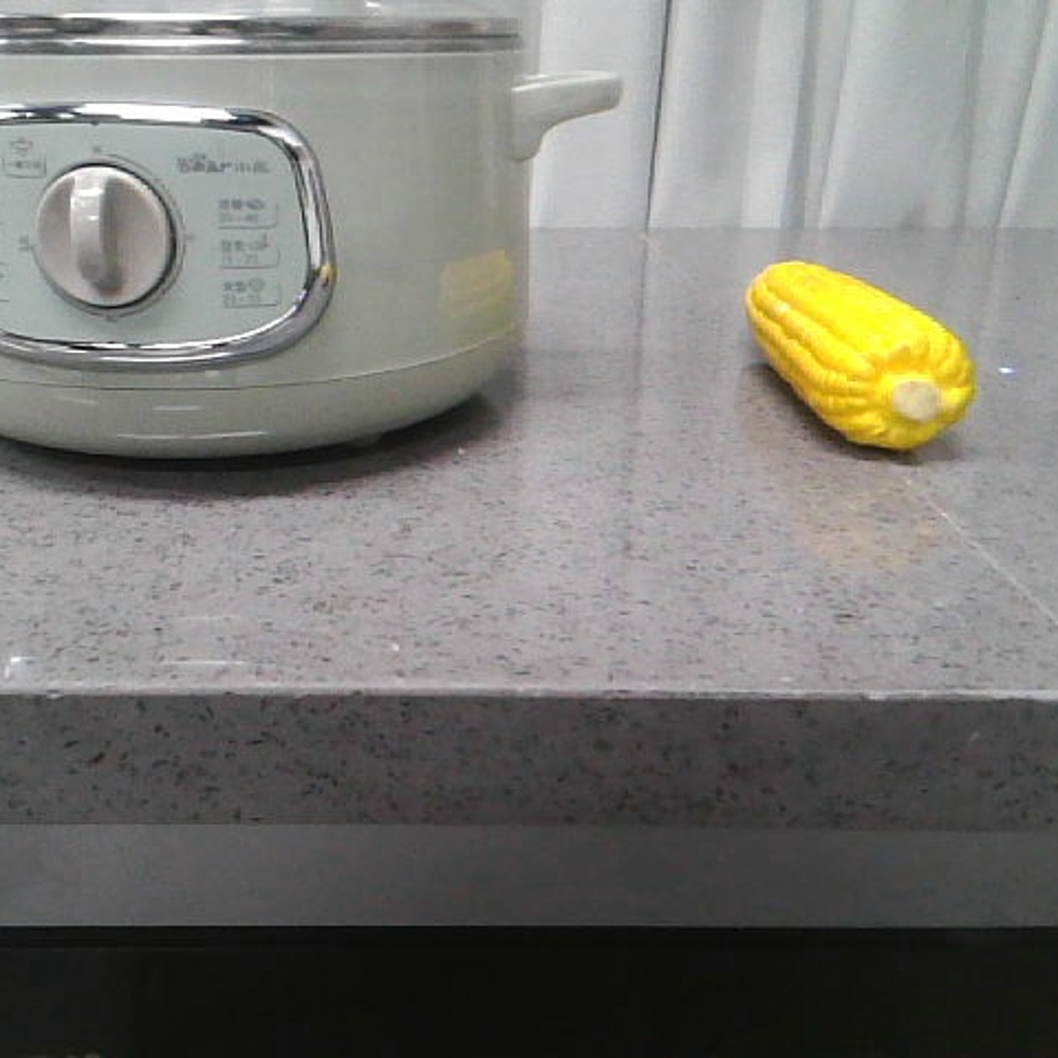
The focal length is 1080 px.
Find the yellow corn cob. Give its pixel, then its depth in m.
(871, 366), 0.365 m
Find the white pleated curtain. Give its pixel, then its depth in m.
(730, 115), 0.813 m
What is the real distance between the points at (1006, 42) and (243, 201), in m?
0.764
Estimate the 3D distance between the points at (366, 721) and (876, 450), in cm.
22.5
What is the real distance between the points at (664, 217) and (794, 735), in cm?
65.3
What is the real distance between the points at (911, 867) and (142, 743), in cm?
20.8
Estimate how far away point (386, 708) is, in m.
0.254
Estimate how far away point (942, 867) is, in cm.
29.6
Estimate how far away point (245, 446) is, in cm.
34.7
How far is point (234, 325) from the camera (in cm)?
31.8
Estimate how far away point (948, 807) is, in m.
0.262
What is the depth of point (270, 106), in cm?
31.0
